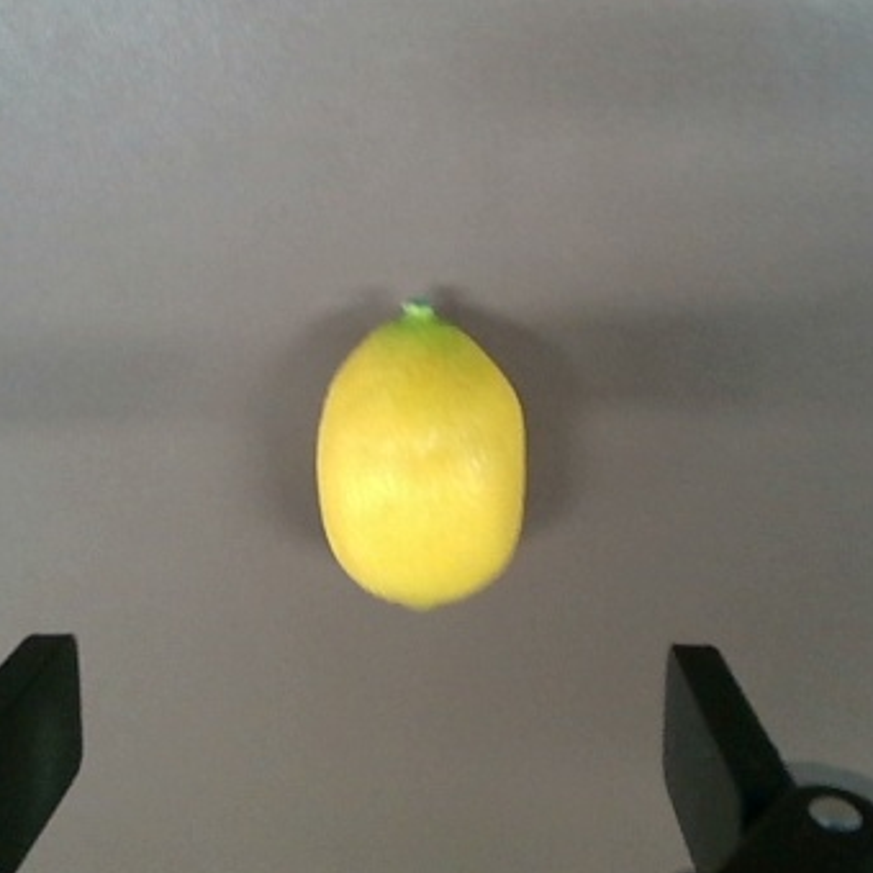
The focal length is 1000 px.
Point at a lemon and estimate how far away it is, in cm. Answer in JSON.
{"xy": [422, 463], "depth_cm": 27.5}
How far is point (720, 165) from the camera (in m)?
0.311
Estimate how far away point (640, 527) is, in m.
0.343
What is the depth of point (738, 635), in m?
0.355
